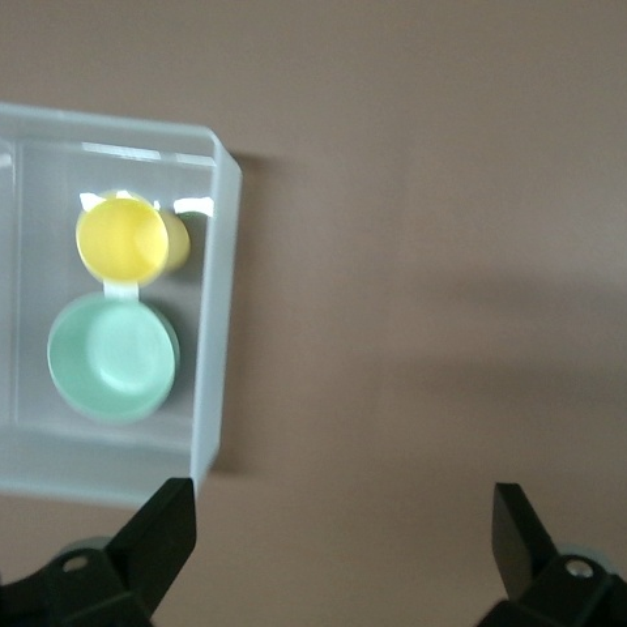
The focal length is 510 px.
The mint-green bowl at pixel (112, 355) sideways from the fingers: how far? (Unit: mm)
Left by 260 millimeters.
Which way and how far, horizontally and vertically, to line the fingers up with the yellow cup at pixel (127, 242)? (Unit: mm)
Left by 226 millimeters, up by 107 millimeters.
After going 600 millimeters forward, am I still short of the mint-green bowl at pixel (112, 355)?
Nope.
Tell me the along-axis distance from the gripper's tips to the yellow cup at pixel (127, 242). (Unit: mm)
Approximately 320 millimeters.
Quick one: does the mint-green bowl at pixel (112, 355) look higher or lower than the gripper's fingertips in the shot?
Higher.
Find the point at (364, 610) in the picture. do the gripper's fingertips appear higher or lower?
Higher.
